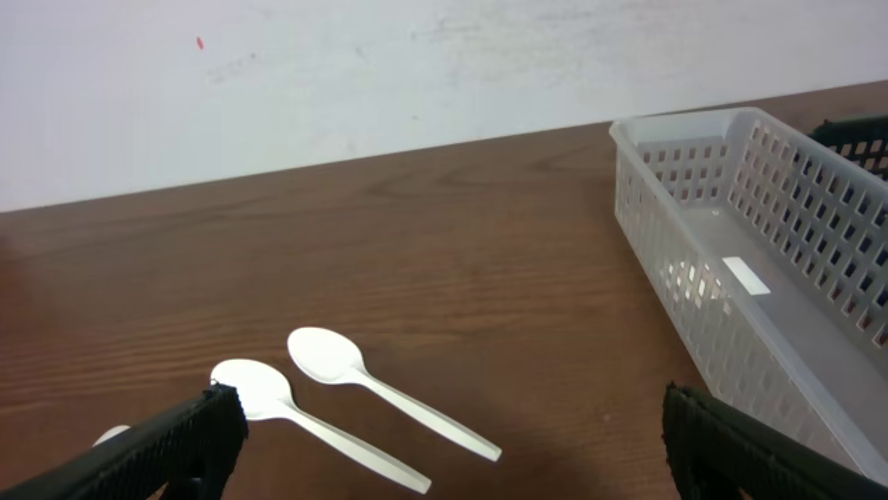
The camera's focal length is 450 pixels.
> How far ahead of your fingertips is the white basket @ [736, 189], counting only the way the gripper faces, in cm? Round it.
Roughly 31 centimeters.
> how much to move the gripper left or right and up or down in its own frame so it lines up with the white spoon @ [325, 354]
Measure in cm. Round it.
9 centimeters to the left, then 13 centimeters down.
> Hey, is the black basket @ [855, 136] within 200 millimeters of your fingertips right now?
No.
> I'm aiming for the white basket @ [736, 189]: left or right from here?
Right.
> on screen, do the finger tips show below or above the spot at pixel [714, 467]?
Above.
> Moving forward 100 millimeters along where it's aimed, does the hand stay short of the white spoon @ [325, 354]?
Yes.
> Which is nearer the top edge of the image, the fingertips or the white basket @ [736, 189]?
The white basket @ [736, 189].
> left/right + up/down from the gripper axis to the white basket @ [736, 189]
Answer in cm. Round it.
26 centimeters to the right, then 6 centimeters down.
